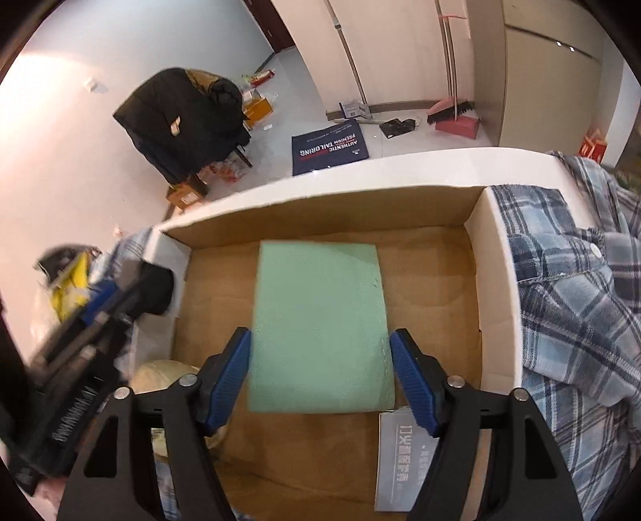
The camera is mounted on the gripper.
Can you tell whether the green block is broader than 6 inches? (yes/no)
no
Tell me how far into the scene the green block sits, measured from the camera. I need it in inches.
4.6
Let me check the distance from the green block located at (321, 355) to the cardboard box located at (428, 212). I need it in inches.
3.8
